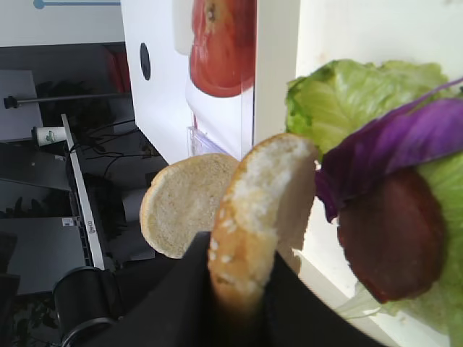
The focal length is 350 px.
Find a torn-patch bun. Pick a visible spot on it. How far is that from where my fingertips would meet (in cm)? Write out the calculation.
Where the fingertips would meet: pixel (233, 260), depth ≈ 11.9 cm
Torn-patch bun: pixel (265, 204), depth ≈ 8.3 cm
Forward = object depth - fingertip depth = 8.3 - 11.9 = -3.6 cm
Right of the fingertips ≈ 0.8 cm
Down from the fingertips ≈ -2.3 cm
Distance = sqrt(forward^2 + right^2 + down^2) = sqrt((-3.6)^2 + 0.8^2 + (-2.3)^2) = 4.3 cm
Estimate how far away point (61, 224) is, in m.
1.064
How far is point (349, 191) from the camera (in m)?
0.145
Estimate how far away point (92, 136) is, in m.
2.542
